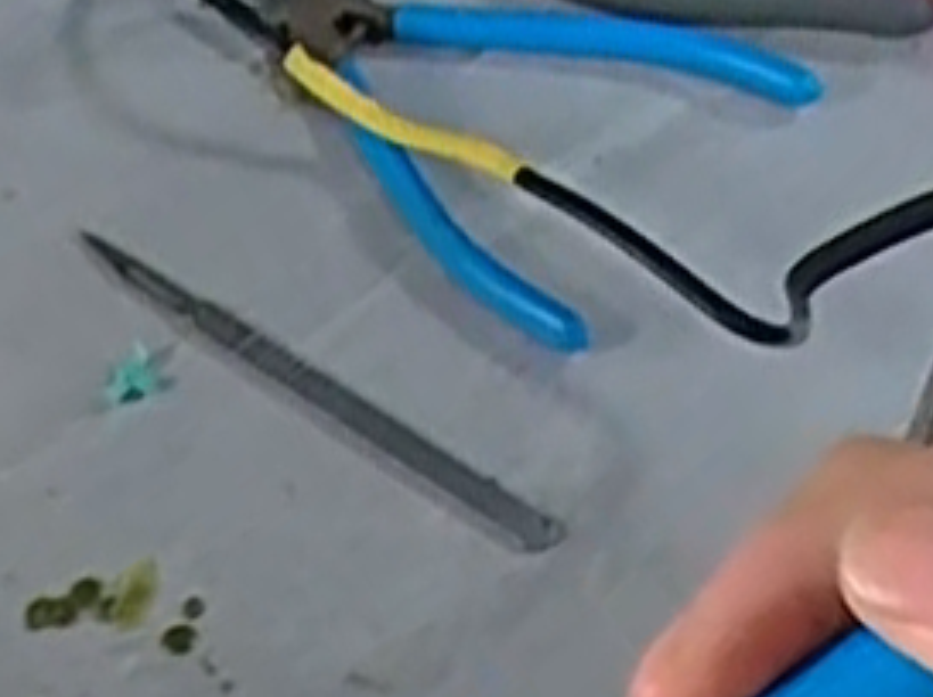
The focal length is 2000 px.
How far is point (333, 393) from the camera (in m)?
0.448
